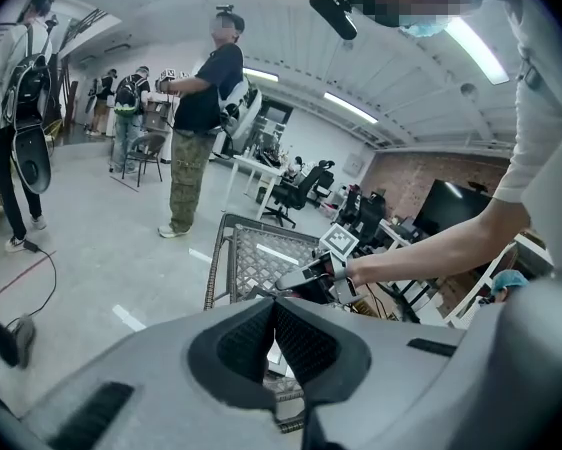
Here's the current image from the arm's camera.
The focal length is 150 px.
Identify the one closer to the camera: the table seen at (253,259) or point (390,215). The table seen at (253,259).
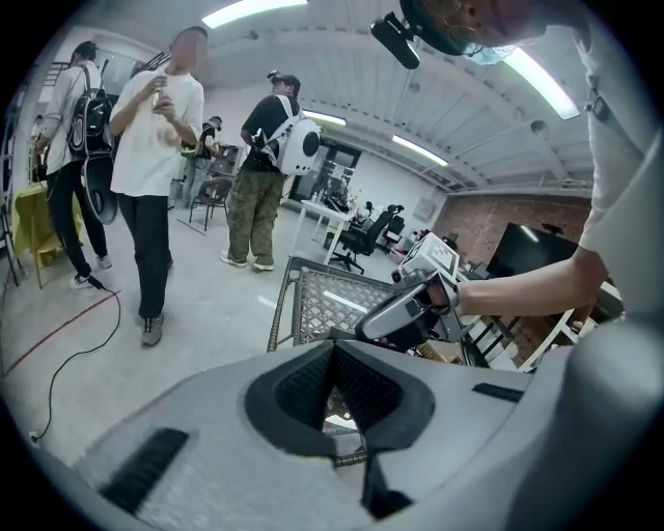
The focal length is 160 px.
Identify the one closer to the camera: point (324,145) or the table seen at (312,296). The table seen at (312,296).
